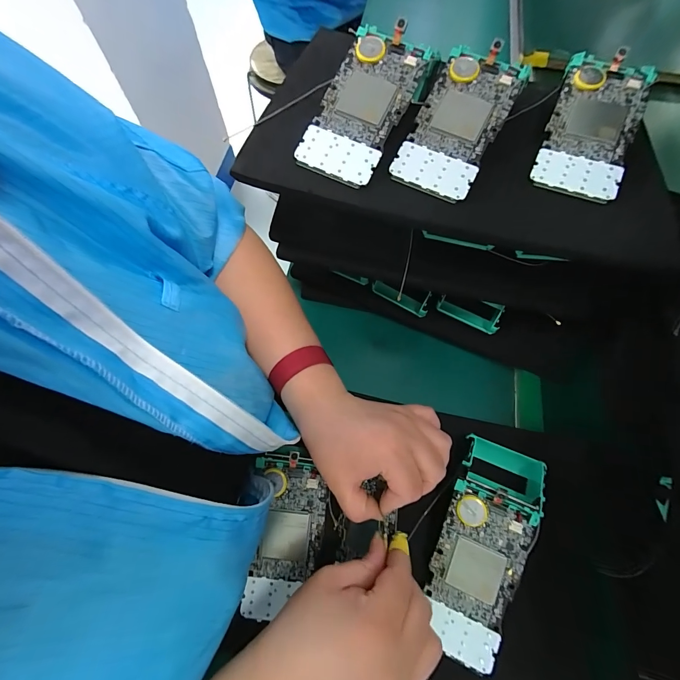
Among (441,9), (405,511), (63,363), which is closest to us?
(63,363)

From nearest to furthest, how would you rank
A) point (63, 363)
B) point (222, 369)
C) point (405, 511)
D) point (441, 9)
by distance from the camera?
point (63, 363)
point (222, 369)
point (405, 511)
point (441, 9)

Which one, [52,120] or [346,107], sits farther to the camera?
[346,107]

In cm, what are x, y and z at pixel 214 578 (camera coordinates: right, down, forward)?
(-7.2, 13.7, 19.5)

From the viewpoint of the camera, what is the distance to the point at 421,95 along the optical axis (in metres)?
0.28

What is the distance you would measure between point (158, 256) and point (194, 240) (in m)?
0.06

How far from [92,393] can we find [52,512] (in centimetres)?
5.7

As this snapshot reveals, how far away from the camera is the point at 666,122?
58.7 cm

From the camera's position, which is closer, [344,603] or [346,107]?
[344,603]

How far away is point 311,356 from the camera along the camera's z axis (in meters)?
0.30

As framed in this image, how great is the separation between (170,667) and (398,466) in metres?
0.18

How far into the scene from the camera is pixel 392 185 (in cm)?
27.7

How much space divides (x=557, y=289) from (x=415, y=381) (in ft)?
0.59

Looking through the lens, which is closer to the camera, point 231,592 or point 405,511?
point 231,592

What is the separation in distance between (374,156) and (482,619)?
0.39 meters

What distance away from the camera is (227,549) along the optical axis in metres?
0.19

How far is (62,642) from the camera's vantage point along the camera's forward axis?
0.513ft

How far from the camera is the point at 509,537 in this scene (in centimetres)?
28.3

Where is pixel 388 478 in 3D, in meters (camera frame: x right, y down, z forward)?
(0.036, 0.103, 0.252)

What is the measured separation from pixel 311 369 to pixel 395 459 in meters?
0.10

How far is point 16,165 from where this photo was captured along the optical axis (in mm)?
154

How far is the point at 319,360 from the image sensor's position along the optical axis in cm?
30.8

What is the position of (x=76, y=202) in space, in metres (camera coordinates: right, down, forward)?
(-0.138, -0.072, 0.177)
